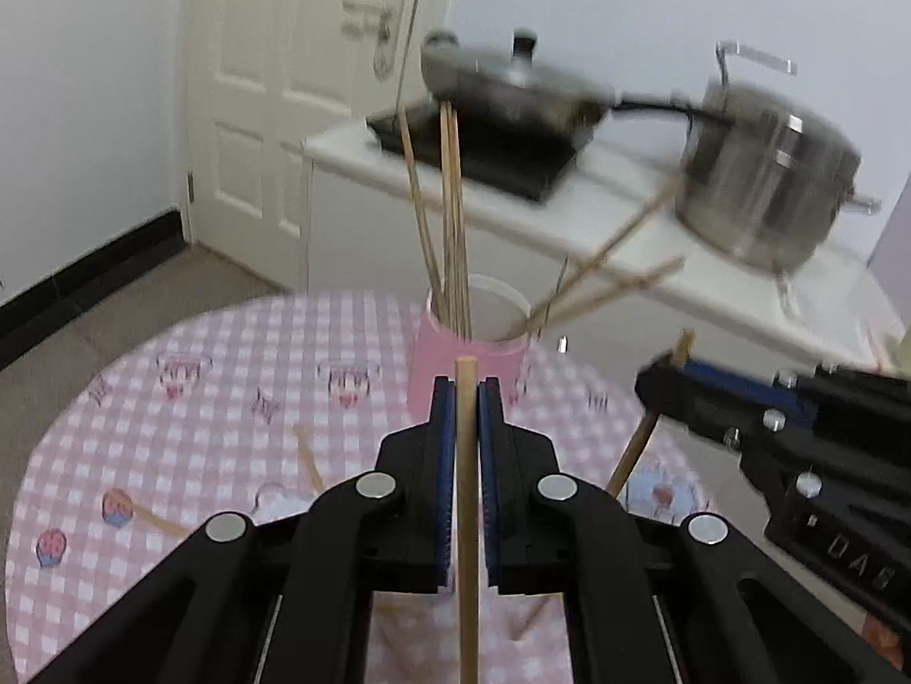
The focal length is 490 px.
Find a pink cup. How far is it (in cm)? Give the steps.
Pixel: (500, 306)
Endpoints: (416, 338), (520, 368)
Span in the image = sqrt((520 - 416)**2 + (368 - 338)**2) = 108 px
Real span ~ 7.7 cm
Distance = focal length * real span / span in the image = 490 * 7.7 / 108 = 34.9 cm
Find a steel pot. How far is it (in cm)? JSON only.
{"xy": [767, 189], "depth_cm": 56.3}
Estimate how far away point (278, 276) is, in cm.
156.4
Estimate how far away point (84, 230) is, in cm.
125.7
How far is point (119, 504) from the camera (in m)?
0.25
